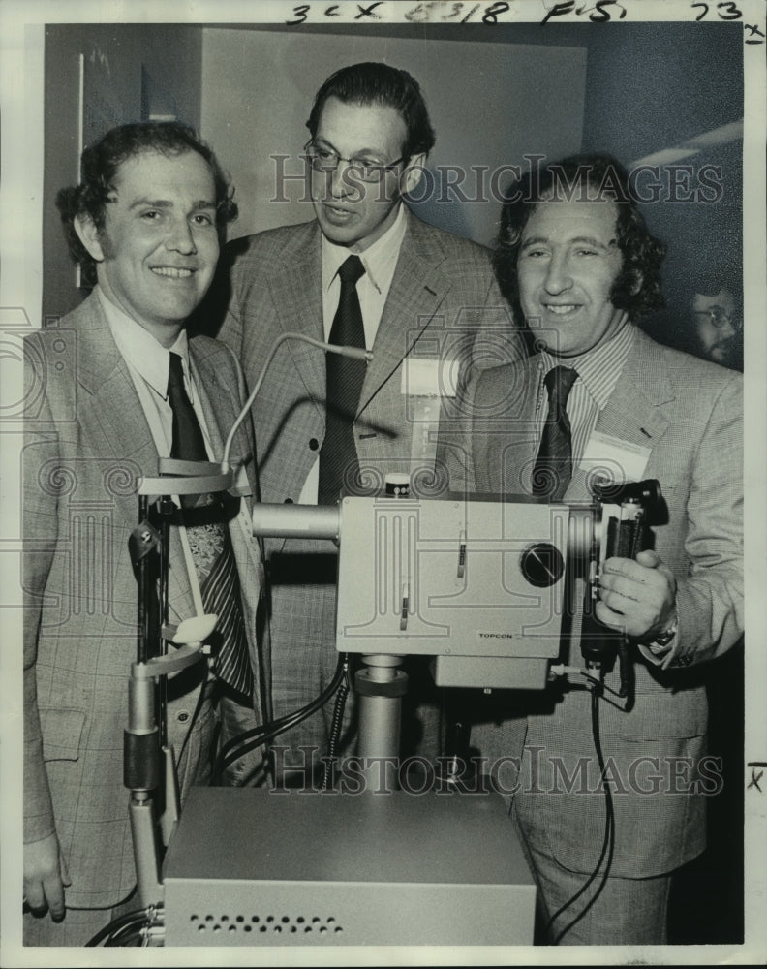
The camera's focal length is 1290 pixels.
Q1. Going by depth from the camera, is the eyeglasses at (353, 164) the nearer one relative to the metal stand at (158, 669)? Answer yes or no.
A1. No.

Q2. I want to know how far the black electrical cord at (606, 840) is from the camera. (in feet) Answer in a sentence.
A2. The range from the camera to the black electrical cord at (606, 840) is 5.7 feet.

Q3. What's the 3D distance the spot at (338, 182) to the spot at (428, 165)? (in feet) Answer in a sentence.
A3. The real-world distance between the spot at (338, 182) and the spot at (428, 165) is approximately 0.4 feet.

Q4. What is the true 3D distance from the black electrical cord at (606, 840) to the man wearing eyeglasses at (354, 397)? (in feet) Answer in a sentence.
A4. The Euclidean distance from the black electrical cord at (606, 840) to the man wearing eyeglasses at (354, 397) measures 2.3 feet.

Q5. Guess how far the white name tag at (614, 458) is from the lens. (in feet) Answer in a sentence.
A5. From the viewpoint of this photo, the white name tag at (614, 458) is 5.7 feet away.

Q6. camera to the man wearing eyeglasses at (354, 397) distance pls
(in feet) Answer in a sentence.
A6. The distance from the camera to the man wearing eyeglasses at (354, 397) is 5.7 feet.

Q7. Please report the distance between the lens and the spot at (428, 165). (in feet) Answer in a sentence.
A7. Measured from the camera, the spot at (428, 165) is 5.6 feet away.

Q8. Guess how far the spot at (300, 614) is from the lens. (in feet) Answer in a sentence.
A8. The camera is separated from the spot at (300, 614) by 5.8 feet.

